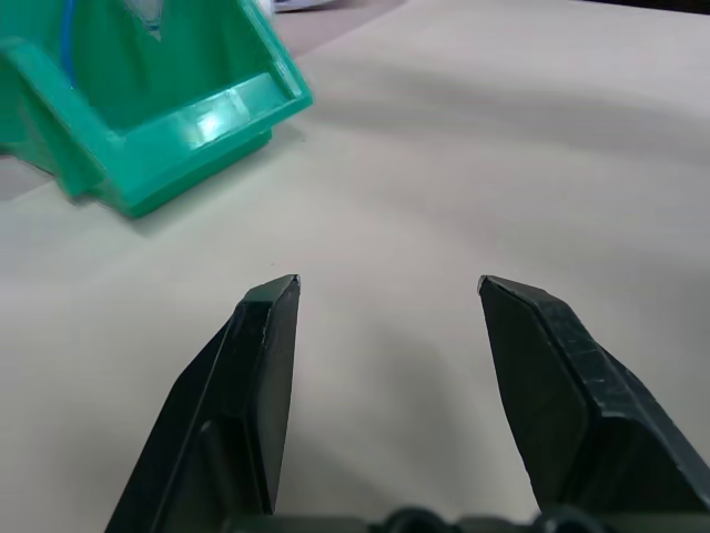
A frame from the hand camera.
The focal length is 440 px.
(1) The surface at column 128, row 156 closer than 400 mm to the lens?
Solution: Yes
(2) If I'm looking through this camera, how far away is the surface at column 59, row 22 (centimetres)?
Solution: Approximately 23.6 cm
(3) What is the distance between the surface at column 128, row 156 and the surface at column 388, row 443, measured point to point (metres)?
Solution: Approximately 0.146 m
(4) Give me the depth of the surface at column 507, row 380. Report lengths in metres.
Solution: Approximately 0.086 m
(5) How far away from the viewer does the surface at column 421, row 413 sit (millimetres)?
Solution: Approximately 115 mm
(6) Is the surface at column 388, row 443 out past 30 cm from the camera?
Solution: No
